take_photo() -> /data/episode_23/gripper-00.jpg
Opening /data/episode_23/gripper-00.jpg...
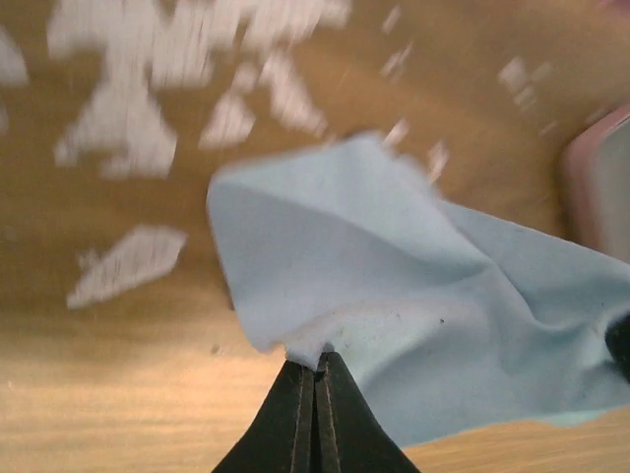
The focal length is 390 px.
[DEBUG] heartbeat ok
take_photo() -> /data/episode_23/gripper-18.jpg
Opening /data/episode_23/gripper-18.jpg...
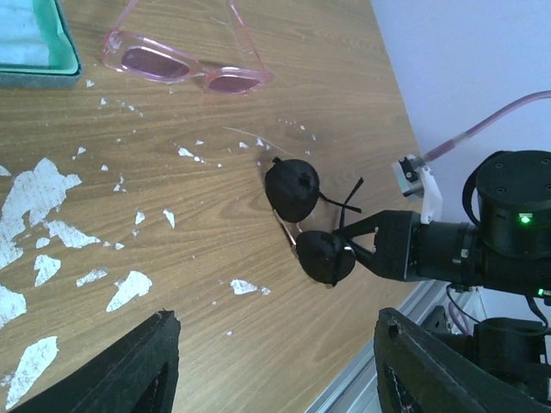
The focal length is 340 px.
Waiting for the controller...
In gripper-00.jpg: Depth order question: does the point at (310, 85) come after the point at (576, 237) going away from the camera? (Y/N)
N

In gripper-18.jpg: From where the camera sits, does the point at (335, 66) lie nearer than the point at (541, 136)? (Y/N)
Y

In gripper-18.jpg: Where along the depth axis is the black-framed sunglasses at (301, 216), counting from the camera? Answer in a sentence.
In camera coordinates, the black-framed sunglasses at (301, 216) have a depth of 34.4 centimeters.

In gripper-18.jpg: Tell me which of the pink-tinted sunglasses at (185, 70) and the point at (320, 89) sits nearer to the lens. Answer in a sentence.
In the comparison between the pink-tinted sunglasses at (185, 70) and the point at (320, 89), the closer to the camera is the pink-tinted sunglasses at (185, 70).

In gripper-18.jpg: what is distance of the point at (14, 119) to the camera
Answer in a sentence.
The point at (14, 119) is at a depth of 20.3 centimeters.

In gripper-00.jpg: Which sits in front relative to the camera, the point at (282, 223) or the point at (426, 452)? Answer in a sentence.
Of the point at (282, 223) and the point at (426, 452), nearest the camera position is the point at (282, 223).

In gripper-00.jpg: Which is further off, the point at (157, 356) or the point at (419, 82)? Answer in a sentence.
Out of the point at (157, 356) and the point at (419, 82), the one further from the camera is the point at (419, 82).

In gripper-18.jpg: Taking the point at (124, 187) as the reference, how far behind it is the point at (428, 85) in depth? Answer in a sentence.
The depth gap between the point at (124, 187) and the farther point at (428, 85) is 43.9 centimeters.

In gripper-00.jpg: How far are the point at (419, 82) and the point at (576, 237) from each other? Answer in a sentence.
The distance from the point at (419, 82) to the point at (576, 237) is 12.6 centimeters.

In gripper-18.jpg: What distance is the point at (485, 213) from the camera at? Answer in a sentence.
Relative to the camera, the point at (485, 213) sits at a depth of 24.4 centimeters.

